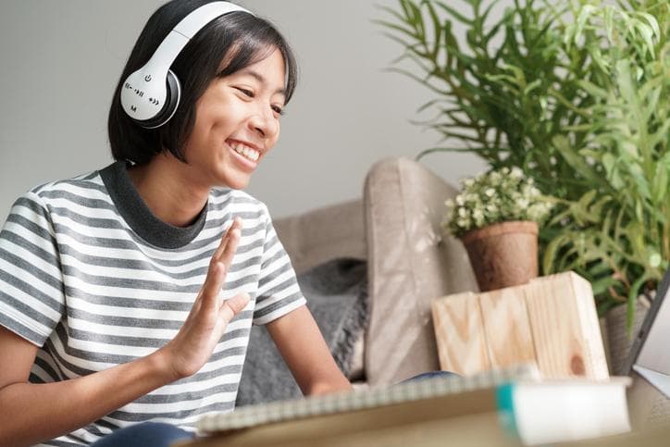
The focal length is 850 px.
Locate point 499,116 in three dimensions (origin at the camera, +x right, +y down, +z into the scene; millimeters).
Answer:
(399, -261, 2066)

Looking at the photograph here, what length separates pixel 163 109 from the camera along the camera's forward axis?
108 centimetres

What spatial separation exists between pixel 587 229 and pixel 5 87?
2.69 m

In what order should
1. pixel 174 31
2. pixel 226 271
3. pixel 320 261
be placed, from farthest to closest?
pixel 320 261
pixel 174 31
pixel 226 271

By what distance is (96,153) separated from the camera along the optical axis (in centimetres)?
341

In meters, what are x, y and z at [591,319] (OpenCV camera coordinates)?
(0.50, 0.19, 1.66)

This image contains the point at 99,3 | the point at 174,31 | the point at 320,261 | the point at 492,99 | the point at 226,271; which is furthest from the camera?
the point at 99,3

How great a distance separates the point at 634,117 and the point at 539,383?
60.6 inches

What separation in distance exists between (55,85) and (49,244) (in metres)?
2.72

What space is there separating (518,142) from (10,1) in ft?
8.72

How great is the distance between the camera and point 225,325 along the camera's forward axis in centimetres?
80

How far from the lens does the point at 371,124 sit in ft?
9.10

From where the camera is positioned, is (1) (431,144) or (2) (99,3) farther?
(2) (99,3)

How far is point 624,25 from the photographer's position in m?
1.83

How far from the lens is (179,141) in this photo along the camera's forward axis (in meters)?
1.10

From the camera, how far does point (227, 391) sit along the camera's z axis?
45.4 inches

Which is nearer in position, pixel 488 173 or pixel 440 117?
pixel 488 173

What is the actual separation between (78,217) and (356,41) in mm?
1904

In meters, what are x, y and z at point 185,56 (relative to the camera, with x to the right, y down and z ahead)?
(-0.19, -0.22, 1.10)

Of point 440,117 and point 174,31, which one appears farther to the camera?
point 440,117

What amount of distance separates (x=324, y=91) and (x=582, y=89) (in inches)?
43.2

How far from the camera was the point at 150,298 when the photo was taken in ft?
3.51

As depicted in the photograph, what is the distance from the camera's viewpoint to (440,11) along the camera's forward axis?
269 centimetres
